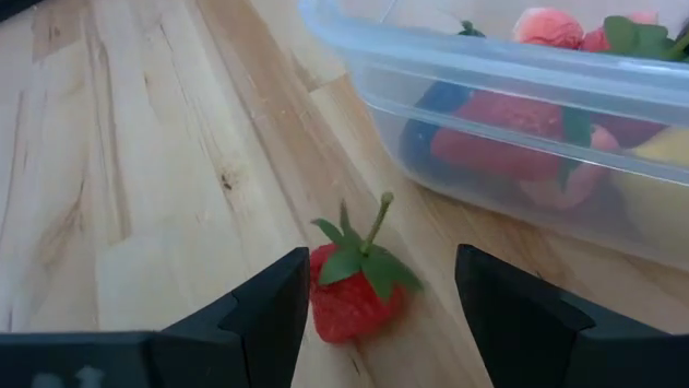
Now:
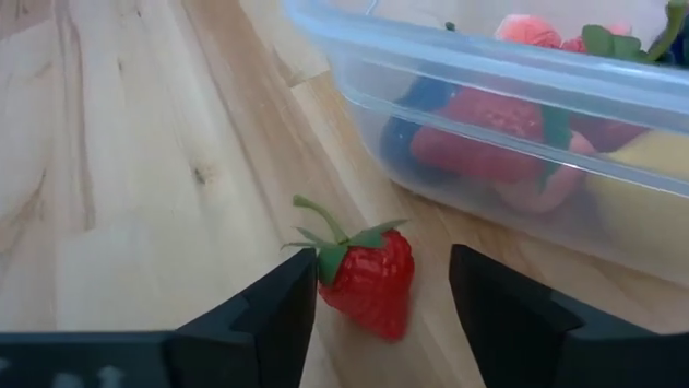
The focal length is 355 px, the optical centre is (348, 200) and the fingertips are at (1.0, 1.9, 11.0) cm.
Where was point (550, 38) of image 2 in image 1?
[571, 30]
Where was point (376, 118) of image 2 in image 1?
[395, 121]
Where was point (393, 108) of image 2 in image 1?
[411, 111]
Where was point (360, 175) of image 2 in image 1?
[382, 176]
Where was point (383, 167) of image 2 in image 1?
[405, 168]
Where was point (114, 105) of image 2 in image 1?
[142, 118]
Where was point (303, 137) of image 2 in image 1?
[324, 140]
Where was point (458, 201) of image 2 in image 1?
[481, 200]
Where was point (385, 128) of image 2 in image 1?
[405, 130]
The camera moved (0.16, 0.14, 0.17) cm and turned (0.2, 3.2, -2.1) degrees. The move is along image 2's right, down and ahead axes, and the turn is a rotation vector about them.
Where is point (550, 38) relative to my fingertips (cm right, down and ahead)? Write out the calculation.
In image 1: (571, 30)
Lens distortion: small
With the camera's turn undone = (571, 30) rotated by (-0.2, -3.2, 2.1) degrees = (550, 45)
Disparity in y = 45 − 38 = 7 px, too small to triangulate
Depth ≈ 13.9 cm
Right of the camera = (x − centre x) × depth ÷ focal length = (550 − 348) × 13.9 ÷ 355 = 7.9 cm
Down from the camera = (y − centre y) × depth ÷ focal length = (38 − 200) × 13.9 ÷ 355 = -6.3 cm
Offset = (right, down, depth) − fingertips = (7.9, -6.3, 13.9) − (1.0, 1.9, 11.0) = (6.9, -8.2, 2.9) cm
If I closed now, would that point be between the fingertips? no
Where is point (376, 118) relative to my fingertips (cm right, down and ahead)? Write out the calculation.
In image 1: (395, 121)
Lens distortion: small
With the camera's turn undone = (395, 121) rotated by (-0.2, -3.2, 2.1) degrees = (378, 124)
Disparity in y = 124 − 118 = 6 px, too small to triangulate
Depth ≈ 10.0 cm
Right of the camera = (x − centre x) × depth ÷ focal length = (376 − 348) × 10.0 ÷ 355 = 0.8 cm
Down from the camera = (y − centre y) × depth ÷ focal length = (118 − 200) × 10.0 ÷ 355 = -2.3 cm
Offset = (right, down, depth) − fingertips = (0.8, -2.3, 10.0) − (1.0, 1.9, 11.0) = (-0.2, -4.2, -1.0) cm
If I closed now, would that point be between the fingertips? no
